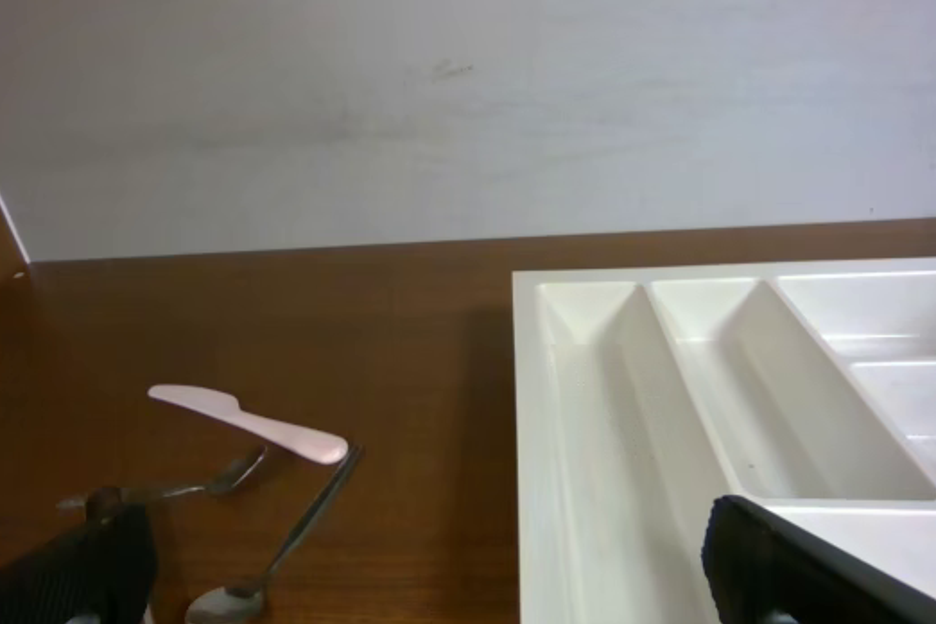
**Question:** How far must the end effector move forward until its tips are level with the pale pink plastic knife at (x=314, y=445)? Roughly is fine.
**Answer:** 9 inches

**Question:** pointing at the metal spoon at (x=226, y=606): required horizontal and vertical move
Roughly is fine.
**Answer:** 4 inches to the left, 6 inches down

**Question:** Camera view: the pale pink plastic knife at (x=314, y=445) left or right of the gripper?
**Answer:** left

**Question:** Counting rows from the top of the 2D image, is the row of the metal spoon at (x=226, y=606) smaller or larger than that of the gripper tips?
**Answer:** larger

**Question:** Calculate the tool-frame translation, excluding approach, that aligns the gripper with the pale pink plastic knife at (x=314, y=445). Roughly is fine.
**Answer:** 3 inches to the left, 6 inches down

